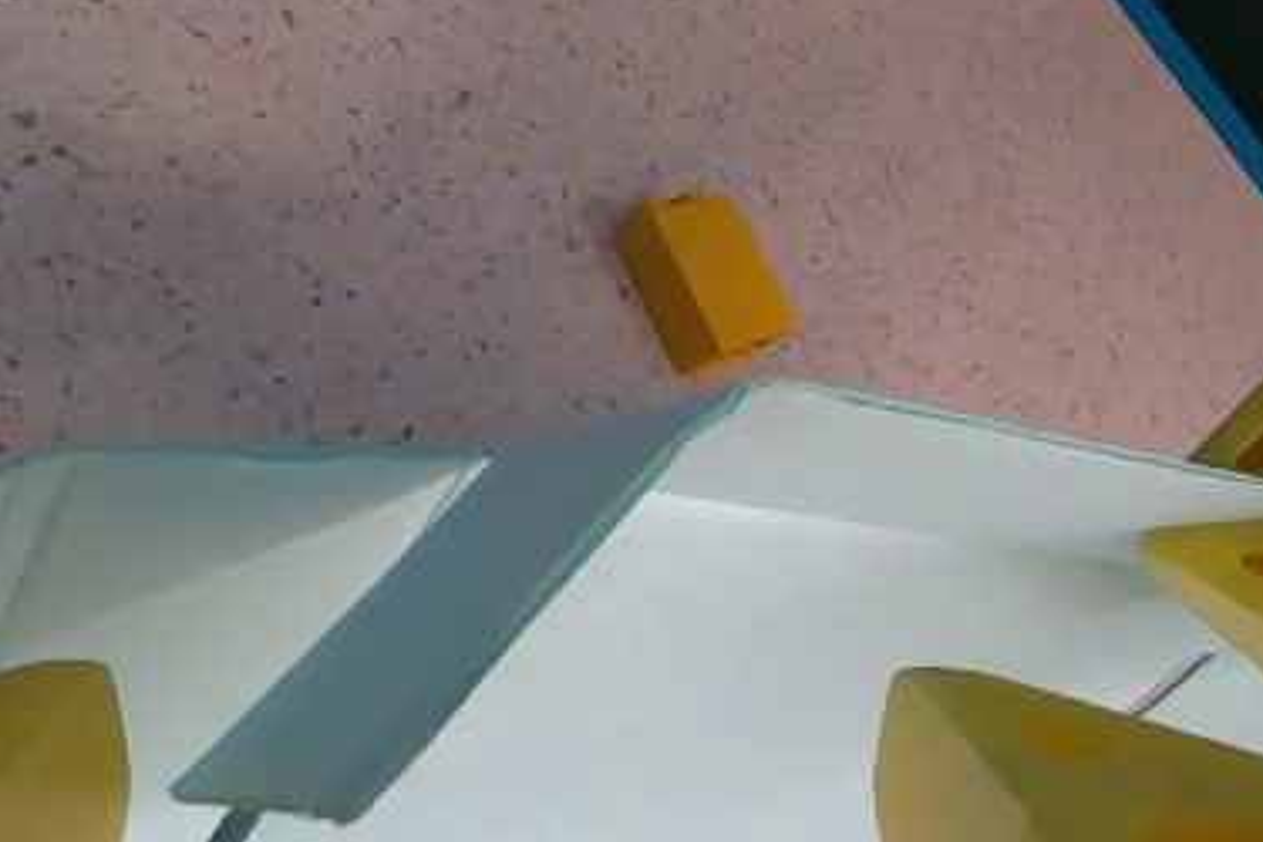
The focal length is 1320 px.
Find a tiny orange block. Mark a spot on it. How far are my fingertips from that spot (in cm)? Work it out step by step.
Where the fingertips would meet: at (499, 732), depth ≈ 9.3 cm
Tiny orange block: at (708, 277), depth ≈ 31.6 cm
Forward = object depth - fingertip depth = 31.6 - 9.3 = 22.3 cm
Right of the fingertips ≈ 5.3 cm
Down from the fingertips ≈ -2.8 cm
Straight-line distance = √(forward² + right² + down²) = √(22.3² + 5.3² + (-2.8)²) = 23.1 cm
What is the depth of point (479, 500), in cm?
12.0
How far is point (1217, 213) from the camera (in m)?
0.54
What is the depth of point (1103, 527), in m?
0.15
